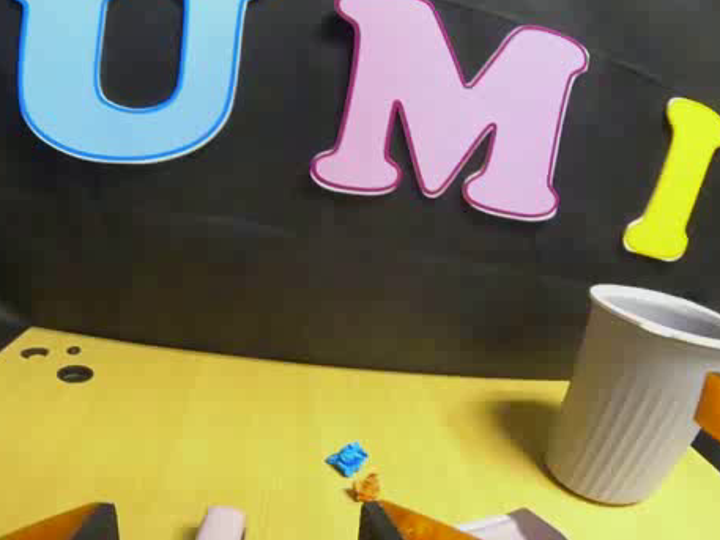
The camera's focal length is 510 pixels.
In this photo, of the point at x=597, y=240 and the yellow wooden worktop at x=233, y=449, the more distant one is the point at x=597, y=240.
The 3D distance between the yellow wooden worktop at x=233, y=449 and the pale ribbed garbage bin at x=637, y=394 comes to 42.9 cm.
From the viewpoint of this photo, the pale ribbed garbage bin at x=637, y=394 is 43.7 cm away.
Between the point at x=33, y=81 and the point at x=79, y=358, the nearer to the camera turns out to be the point at x=33, y=81.
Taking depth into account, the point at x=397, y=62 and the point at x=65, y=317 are 58.7 cm apart.
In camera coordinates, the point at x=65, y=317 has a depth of 61.6 cm.
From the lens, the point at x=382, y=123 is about 57.8 cm away.
